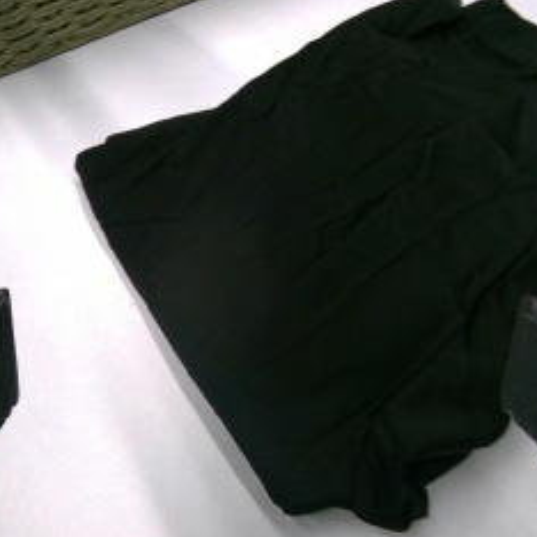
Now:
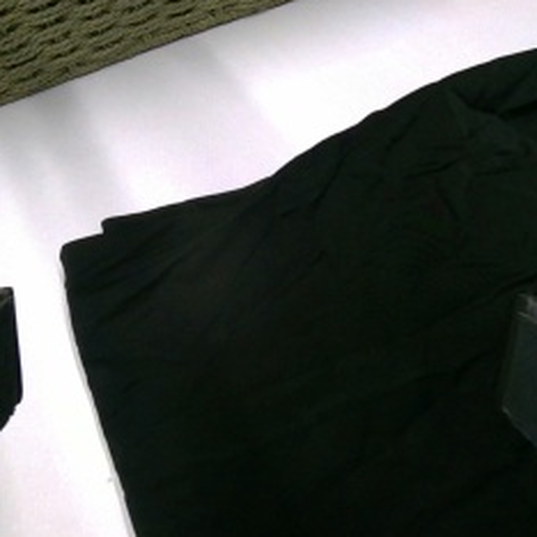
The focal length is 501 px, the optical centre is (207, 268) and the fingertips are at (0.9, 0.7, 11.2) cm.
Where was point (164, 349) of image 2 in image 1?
[165, 210]
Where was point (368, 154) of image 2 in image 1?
[308, 71]
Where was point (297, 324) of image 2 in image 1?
[264, 184]
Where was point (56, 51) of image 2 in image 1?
[51, 26]
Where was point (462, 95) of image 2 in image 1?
[375, 24]
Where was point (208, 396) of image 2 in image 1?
[202, 233]
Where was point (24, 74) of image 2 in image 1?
[24, 46]
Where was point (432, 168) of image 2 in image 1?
[357, 75]
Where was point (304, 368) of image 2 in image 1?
[272, 210]
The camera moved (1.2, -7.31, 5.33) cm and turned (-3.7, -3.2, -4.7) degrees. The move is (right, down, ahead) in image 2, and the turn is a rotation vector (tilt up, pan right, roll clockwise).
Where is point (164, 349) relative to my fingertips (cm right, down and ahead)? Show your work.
In image 1: (165, 210)
Lens distortion: small
Corrected for the turn = (165, 210) rotated by (3.7, 3.2, 4.7) degrees = (199, 175)
Shift in y = 175 - 349 = -174 px
Pixels from centre = 175 - 268 = -93 px
Depth = (focal length · move down - pixels from centre · move ahead) / shift = (501 · (-7.31) - (-93) · 5.33) / (-174) = (-3662.31 - (-495.69)) / (-174) = -3166.62 / (-174) = 18.2 cm
Right of the camera = (x - centre x) · depth / focal length = (164 - 207) · 18.2 / 501 = -1.6 cm
Down from the camera = (y - centre y) · depth / focal length = (349 - 268) · 18.2 / 501 = 2.9 cm
Offset = (right, down, depth) - fingertips = (-1.6, 2.9, 18.2) - (0.9, 0.7, 11.2) = (-2.5, 2.2, 7.0) cm
Between the fingers? no
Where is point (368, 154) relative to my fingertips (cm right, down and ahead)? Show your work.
In image 1: (308, 71)
Lens distortion: small
Corrected for the turn = (308, 71) rotated by (3.7, 3.2, 4.7) degrees = (359, 40)
Shift in y = 40 - 154 = -114 px
Pixels from centre = 40 - 268 = -228 px
Depth = (focal length · move down - pixels from centre · move ahead) / shift = (501 · (-7.31) - (-228) · 5.33) / (-114) = (-3662.31 - (-1215.24)) / (-114) = -2447.07 / (-114) = 21.5 cm
Right of the camera = (x - centre x) · depth / focal length = (368 - 207) · 21.5 / 501 = 6.9 cm
Down from the camera = (y - centre y) · depth / focal length = (154 - 268) · 21.5 / 501 = -4.9 cm
Offset = (right, down, depth) - fingertips = (6.9, -4.9, 21.5) - (0.9, 0.7, 11.2) = (6.0, -5.6, 10.3) cm
Between the fingers? no
